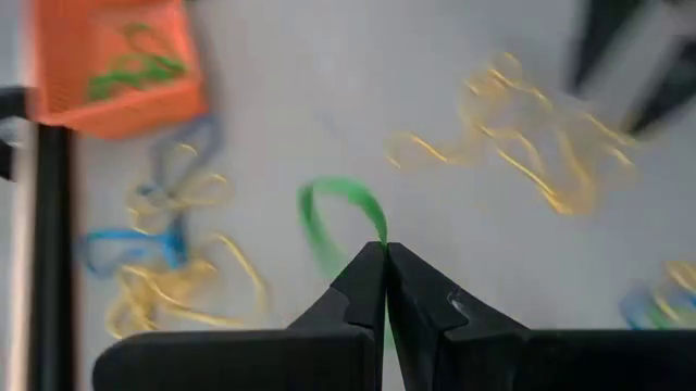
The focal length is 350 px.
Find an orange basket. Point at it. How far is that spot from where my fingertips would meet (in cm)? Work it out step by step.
Where the fingertips would meet: at (384, 260), depth: about 11.0 cm
Orange basket: at (81, 41), depth: about 31.5 cm
Forward = object depth - fingertip depth = 31.5 - 11.0 = 20.5 cm
Right of the fingertips: about -25.5 cm
Down from the fingertips: about -16.1 cm
Distance = sqrt(forward^2 + right^2 + down^2) = sqrt(20.5^2 + (-25.5)^2 + (-16.1)^2) = 36.5 cm
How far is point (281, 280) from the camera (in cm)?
26.6
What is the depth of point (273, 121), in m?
0.309
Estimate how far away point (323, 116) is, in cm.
31.0
